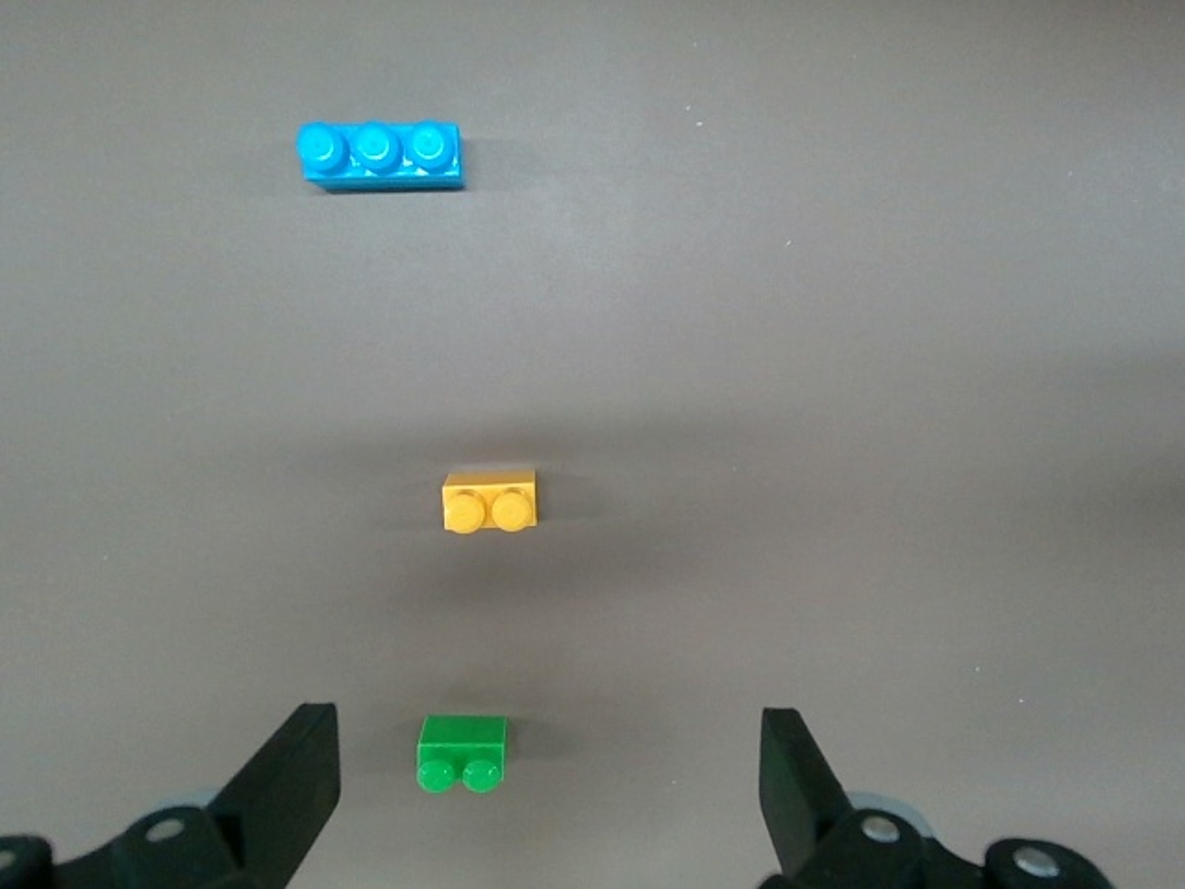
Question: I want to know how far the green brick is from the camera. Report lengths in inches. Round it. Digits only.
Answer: 21

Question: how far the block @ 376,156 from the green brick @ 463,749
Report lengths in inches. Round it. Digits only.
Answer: 16

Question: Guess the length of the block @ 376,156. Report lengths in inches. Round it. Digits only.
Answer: 4

